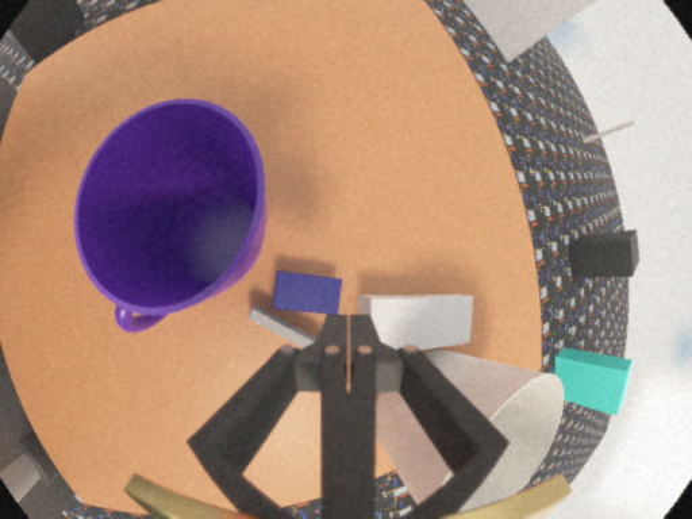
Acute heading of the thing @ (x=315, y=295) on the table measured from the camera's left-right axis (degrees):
7
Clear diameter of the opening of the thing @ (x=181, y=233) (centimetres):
8.9
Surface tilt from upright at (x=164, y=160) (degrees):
2
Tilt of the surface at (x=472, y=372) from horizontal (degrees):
86
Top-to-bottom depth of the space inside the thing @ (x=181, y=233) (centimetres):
11.8
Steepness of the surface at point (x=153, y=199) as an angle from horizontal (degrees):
87
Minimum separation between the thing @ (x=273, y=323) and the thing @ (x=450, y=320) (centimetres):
3.3
